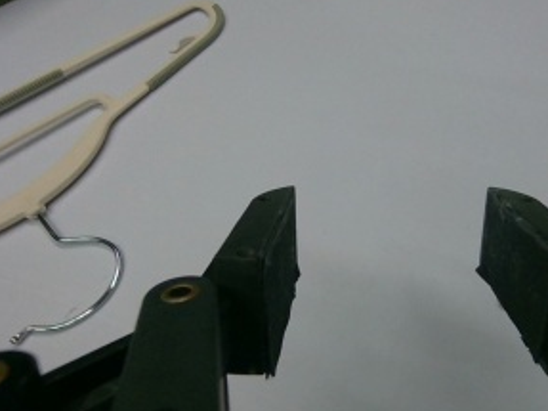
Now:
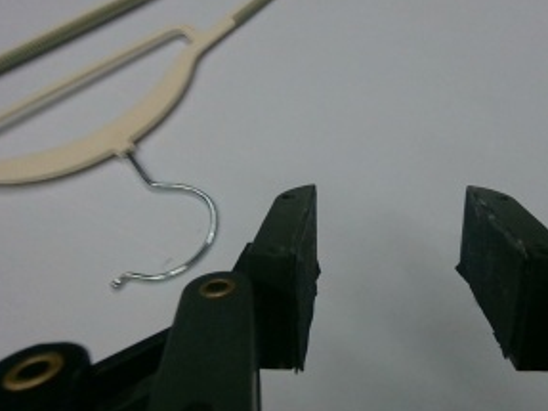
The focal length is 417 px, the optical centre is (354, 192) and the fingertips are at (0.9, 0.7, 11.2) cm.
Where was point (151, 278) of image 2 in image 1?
[55, 327]
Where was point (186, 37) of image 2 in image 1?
[102, 105]
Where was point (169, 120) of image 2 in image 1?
[82, 181]
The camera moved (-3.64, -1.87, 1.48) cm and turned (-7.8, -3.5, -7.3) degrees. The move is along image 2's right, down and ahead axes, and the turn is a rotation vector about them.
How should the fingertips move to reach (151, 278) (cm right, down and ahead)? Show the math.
Match in image 1: (55, 327)
Lens distortion: small
Without the rotation = (55, 327) rotated by (7.8, 3.5, 7.3) degrees = (89, 228)
Shift in x = 89 − 151 = -62 px
Pixels from centre = 89 − 354 = -265 px
Depth = (focal length × move right − pixels from centre × move ahead) / shift = (417 × (-3.64) − (-265) × 1.48) / (-62) = (-1517.88 − (-392.2)) / (-62) = -1125.68 / (-62) = 18.2 cm
Right of the camera = (x − centre x) × depth / focal length = (151 − 354) × 18.2 / 417 = -8.9 cm
Down from the camera = (y − centre y) × depth / focal length = (278 − 192) × 18.2 / 417 = 3.8 cm
Offset = (right, down, depth) − fingertips = (-8.9, 3.8, 18.2) − (0.9, 0.7, 11.2) = (-9.8, 3.1, 7.0) cm
Is that point where the fingertips would close? no
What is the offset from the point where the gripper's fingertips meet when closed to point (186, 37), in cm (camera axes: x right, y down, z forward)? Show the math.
Match in image 1: (102, 105)
Lens distortion: small
Without the rotation = (102, 105) rotated by (7.8, 3.5, 7.3) degrees = (142, 17)
Shift in x = 142 − 186 = -44 px
Pixels from centre = 142 − 354 = -212 px
Depth = (focal length × move right − pixels from centre × move ahead) / shift = (417 × (-3.64) − (-212) × 1.48) / (-44) = (-1517.88 − (-313.76)) / (-44) = -1204.12 / (-44) = 27.4 cm
Right of the camera = (x − centre x) × depth / focal length = (186 − 354) × 27.4 / 417 = -11.0 cm
Down from the camera = (y − centre y) × depth / focal length = (37 − 192) × 27.4 / 417 = -10.2 cm
Offset = (right, down, depth) − fingertips = (-11.0, -10.2, 27.4) − (0.9, 0.7, 11.2) = (-11.9, -10.9, 16.2) cm
Is that point where the fingertips would close? no
